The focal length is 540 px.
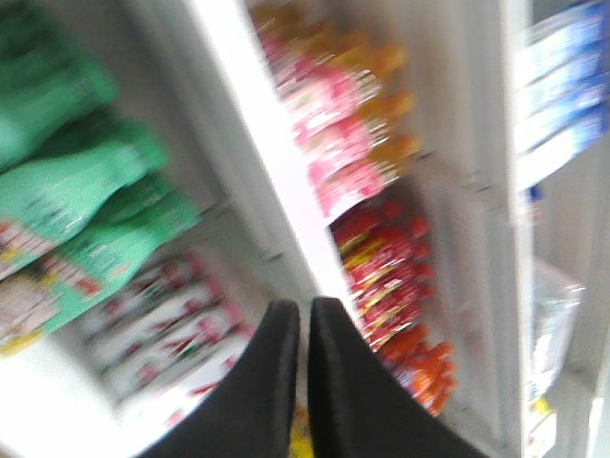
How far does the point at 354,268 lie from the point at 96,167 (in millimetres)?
426

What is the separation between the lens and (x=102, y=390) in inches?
28.44

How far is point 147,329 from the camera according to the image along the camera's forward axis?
0.788 meters

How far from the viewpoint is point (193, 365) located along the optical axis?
0.732m

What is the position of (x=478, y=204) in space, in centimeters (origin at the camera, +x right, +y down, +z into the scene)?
(24.2, -3.4, 75.8)

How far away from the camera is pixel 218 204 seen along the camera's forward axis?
835 millimetres

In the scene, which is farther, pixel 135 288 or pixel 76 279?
pixel 135 288

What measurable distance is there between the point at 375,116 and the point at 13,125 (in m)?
0.385

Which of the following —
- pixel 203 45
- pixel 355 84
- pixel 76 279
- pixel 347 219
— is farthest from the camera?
pixel 347 219

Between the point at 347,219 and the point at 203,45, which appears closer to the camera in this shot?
the point at 203,45

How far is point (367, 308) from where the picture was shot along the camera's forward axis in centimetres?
81.6

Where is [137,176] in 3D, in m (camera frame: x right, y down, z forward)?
(-0.146, -0.045, 0.471)

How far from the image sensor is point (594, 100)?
677 millimetres

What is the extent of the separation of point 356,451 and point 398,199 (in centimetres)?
86.1

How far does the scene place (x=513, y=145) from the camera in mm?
587

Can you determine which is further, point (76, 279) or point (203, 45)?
point (76, 279)

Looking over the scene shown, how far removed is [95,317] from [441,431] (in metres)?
0.815

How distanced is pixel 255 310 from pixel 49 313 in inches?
15.23

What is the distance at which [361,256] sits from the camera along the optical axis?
77.2cm

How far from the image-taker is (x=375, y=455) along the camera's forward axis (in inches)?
2.55

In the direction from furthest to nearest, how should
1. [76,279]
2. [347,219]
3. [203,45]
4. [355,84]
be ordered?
1. [347,219]
2. [355,84]
3. [76,279]
4. [203,45]

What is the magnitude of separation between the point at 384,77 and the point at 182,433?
62.9cm

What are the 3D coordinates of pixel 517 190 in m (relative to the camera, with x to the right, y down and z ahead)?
(0.254, -0.047, 0.649)
